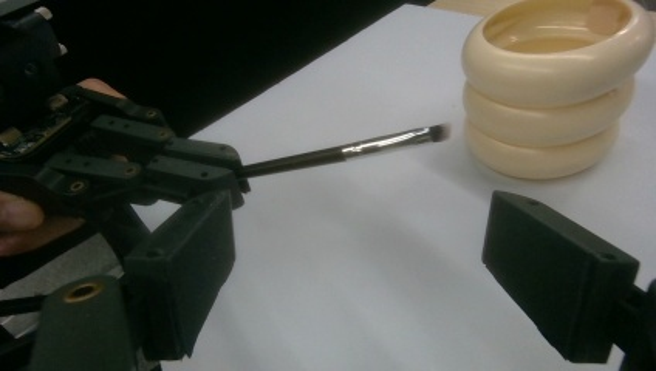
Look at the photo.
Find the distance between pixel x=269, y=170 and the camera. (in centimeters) 15.6cm.
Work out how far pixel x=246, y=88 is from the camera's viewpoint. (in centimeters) 83.1cm.
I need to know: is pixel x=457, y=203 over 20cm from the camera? Yes.
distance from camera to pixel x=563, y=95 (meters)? 0.193m.
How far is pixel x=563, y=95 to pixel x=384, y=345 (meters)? 0.184m.
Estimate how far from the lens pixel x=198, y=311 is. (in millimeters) 73mm.
